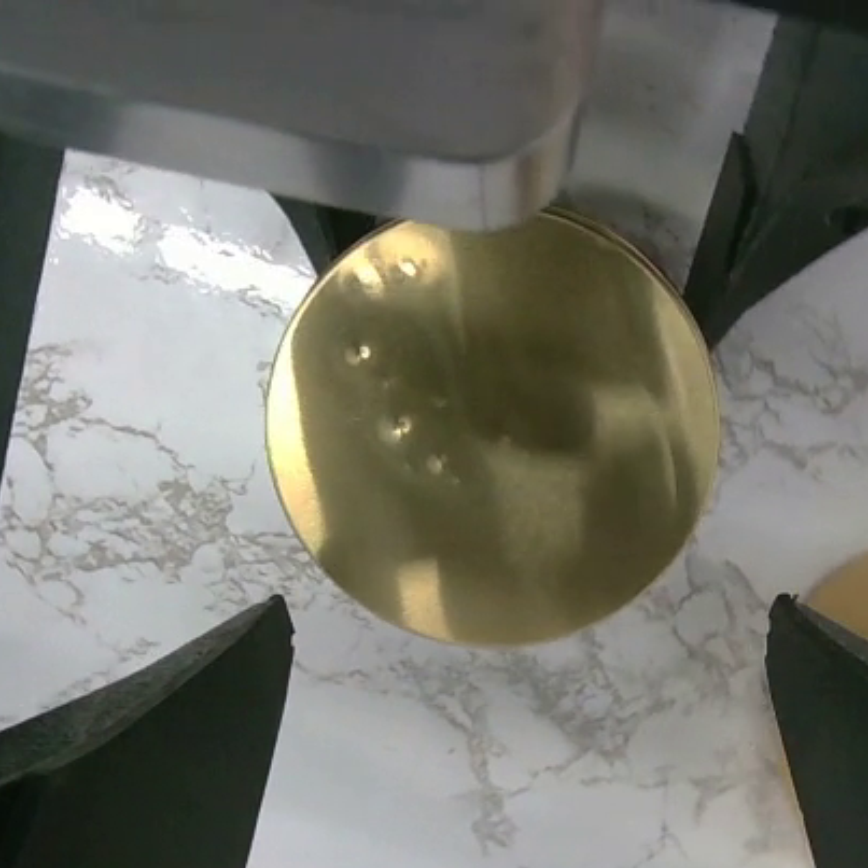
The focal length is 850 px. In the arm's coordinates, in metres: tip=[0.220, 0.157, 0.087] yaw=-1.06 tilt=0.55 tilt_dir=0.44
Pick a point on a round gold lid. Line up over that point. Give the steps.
Round gold lid: pixel (494, 399)
Spot straight below the gripper: (523, 605)
Error right in the image ≈ -0.005 m
Error up in the image ≈ 0.040 m
Image right, in the arm's axes = (cos(yaw), sin(yaw)) = (cos(-1.06), sin(-1.06)) = (0.489, -0.872)
Image up, in the arm's axes = (-sin(yaw), cos(yaw)) = (0.872, 0.489)
Move = error right × image right + error up × image up = -0.005 × (0.489, -0.872) + 0.040 × (0.872, 0.489) = (0.032, 0.024) m
New position = tip + move = (0.220, 0.157) + (0.032, 0.024) = (0.252, 0.181) m
Distance to move = √(0.032² + 0.024²) = 0.040 m
Lined up before the move (within 0.02 m)? 0.040 ≥ 0.02, so no
